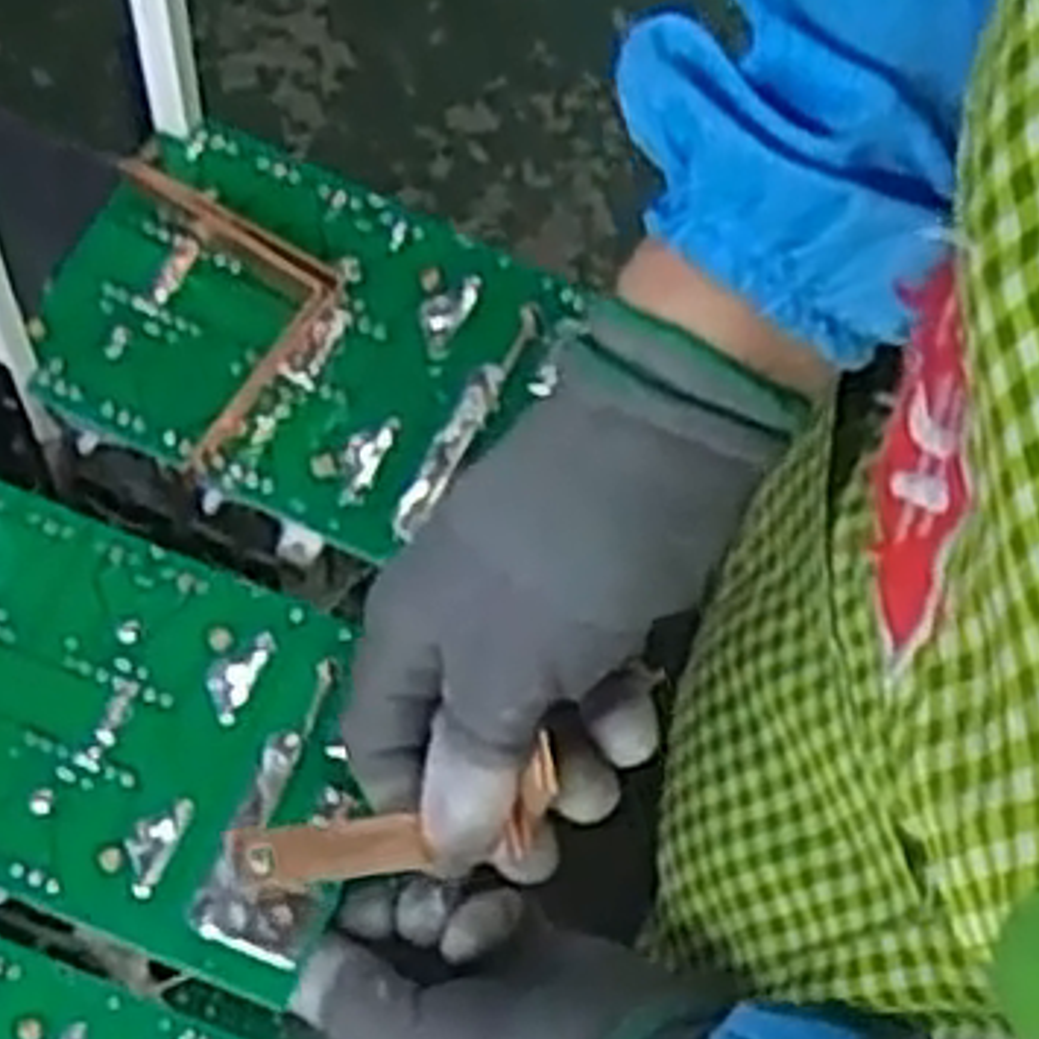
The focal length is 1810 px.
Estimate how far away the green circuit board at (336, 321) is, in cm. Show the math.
Edge pixels: (76, 239), (497, 435)
Actual size: about 14.1 cm
Size in the image = sqrt((497 - 76)^2 + (435 - 239)^2) = 464 px
Distance = focal length * actual size / size in the image = 1810 * 14.1 / 464 = 55.0 cm
